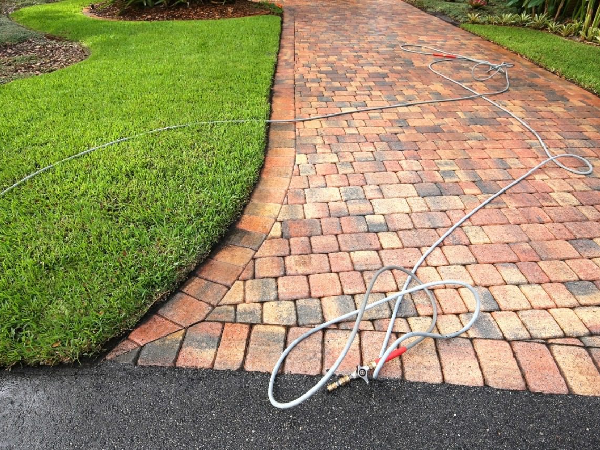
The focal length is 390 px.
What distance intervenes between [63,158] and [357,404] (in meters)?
2.87

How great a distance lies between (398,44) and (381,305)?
19.0 feet

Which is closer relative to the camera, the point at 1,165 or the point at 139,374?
the point at 139,374

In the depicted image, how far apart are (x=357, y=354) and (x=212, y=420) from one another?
689 millimetres

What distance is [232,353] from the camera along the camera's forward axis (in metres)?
1.84

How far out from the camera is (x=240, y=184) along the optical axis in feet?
9.31

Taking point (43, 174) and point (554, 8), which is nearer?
point (43, 174)

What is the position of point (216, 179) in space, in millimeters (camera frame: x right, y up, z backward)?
(-610, 334, -2880)

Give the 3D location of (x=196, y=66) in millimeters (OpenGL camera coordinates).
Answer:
(-1320, 2029, -5053)

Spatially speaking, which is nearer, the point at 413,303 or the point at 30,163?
the point at 413,303

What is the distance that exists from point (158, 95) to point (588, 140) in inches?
168

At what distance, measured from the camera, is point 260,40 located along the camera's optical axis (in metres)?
6.18

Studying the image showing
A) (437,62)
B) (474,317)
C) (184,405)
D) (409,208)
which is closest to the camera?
(184,405)

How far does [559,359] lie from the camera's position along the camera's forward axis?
1.79 metres

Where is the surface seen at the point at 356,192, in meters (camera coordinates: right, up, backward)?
(0.42, 0.24, -2.91)

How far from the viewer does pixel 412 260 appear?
2337 mm

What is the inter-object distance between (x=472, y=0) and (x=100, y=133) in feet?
28.0

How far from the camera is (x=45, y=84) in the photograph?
449 centimetres

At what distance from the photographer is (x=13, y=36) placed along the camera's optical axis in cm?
652

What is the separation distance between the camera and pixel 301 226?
2598 millimetres

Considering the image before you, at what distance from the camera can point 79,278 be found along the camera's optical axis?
211 centimetres

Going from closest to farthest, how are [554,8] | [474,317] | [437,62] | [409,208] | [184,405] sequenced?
[184,405] < [474,317] < [409,208] < [437,62] < [554,8]

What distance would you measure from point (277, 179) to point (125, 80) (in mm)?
2772
